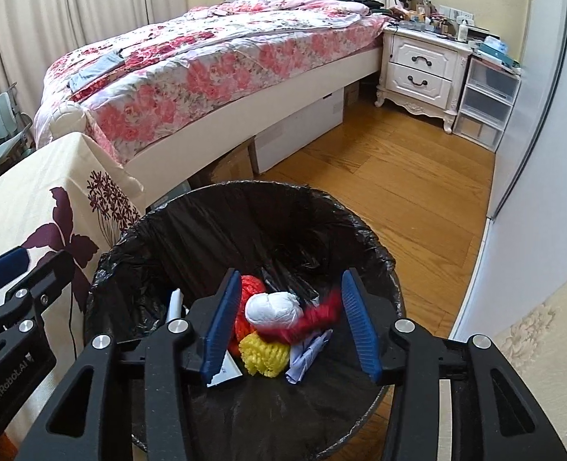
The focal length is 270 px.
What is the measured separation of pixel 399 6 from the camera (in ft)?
3.739

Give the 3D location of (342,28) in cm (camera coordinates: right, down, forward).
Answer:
(26.0, -89.8, 92.7)

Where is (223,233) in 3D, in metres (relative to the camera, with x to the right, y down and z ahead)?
(-0.066, 0.004, 0.291)

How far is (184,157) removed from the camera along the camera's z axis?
74.7 centimetres

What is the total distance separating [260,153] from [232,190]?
0.841m

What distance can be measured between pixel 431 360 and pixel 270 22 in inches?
42.43

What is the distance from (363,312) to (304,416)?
14.7 centimetres

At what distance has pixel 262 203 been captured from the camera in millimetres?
282

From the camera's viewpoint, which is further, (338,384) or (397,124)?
(397,124)

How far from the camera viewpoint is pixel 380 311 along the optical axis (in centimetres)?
8.6

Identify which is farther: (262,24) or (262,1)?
(262,1)

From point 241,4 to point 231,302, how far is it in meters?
1.897

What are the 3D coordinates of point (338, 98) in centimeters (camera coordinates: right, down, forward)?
(28.4, -68.2, 125.4)

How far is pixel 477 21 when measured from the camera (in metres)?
0.965

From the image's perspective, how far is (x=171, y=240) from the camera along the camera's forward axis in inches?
10.51

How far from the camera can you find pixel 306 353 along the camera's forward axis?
230 millimetres

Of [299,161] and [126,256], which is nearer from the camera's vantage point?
[126,256]

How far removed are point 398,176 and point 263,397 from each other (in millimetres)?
1108

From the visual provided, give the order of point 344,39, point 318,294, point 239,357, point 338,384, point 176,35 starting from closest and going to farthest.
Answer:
point 338,384
point 239,357
point 318,294
point 176,35
point 344,39

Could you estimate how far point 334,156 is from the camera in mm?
1215

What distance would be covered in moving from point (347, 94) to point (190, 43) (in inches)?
41.29

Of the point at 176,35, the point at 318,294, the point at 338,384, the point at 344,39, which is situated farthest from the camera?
the point at 344,39

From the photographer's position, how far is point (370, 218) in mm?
961
